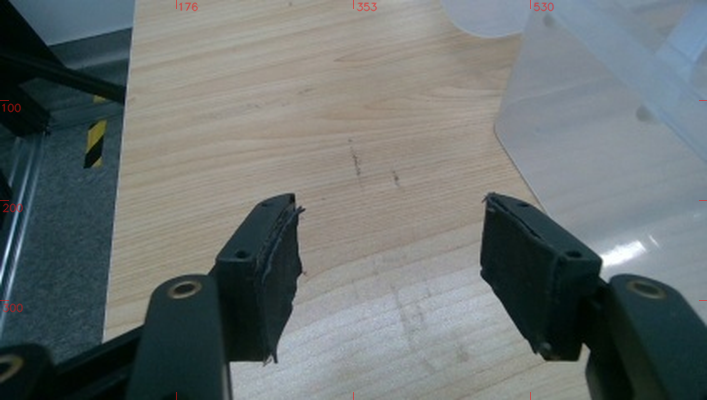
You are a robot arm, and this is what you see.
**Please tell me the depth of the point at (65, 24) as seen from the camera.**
The camera is 117.7 centimeters from the point at (65, 24).

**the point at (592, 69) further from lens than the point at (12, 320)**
No.

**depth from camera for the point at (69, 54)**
Close to 122.7 centimeters.

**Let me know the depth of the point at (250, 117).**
I'd say 25.3 centimeters.

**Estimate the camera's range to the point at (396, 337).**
It's about 17.1 centimeters away.

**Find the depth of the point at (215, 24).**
Around 31.3 centimeters.

